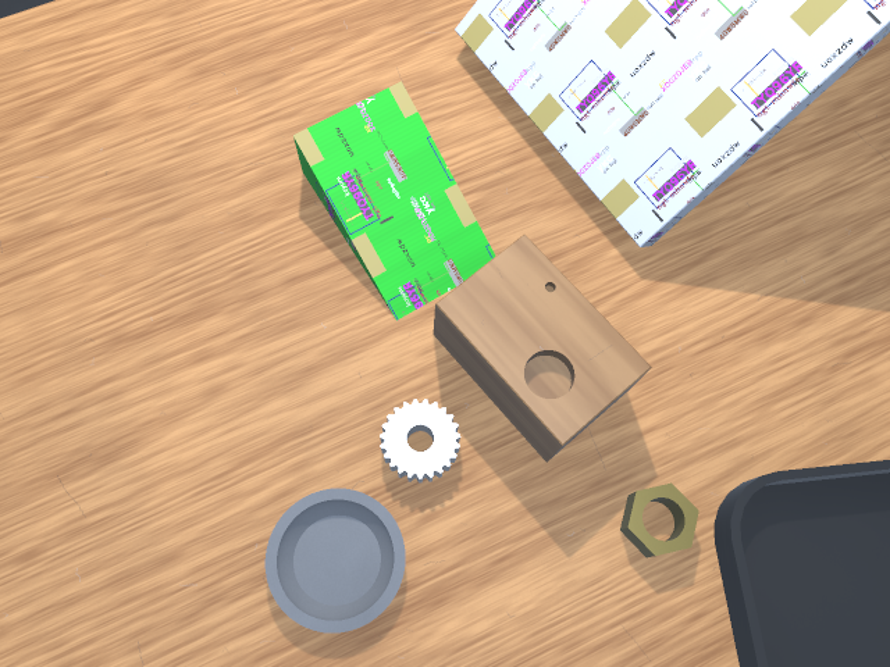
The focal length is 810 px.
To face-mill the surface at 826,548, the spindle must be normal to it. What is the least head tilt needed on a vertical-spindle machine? approx. 0 deg
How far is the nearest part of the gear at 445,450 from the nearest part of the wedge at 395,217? approx. 0.039 meters
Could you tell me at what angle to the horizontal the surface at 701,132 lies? approx. 43 deg
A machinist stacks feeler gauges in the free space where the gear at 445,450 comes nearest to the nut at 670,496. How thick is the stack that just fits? approx. 0.072 meters
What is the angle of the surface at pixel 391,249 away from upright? approx. 70 deg
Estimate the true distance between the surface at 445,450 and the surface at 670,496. approx. 0.091 meters
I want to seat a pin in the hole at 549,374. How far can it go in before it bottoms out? approx. 0.007 meters
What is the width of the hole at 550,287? approx. 0.004 meters
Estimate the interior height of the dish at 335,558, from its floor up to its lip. approx. 0.007 meters
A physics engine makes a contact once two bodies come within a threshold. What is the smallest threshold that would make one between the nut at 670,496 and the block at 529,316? approx. 0.032 meters
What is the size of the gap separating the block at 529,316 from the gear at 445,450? approx. 0.019 meters
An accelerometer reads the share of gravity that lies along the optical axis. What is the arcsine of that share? approx. 72 deg
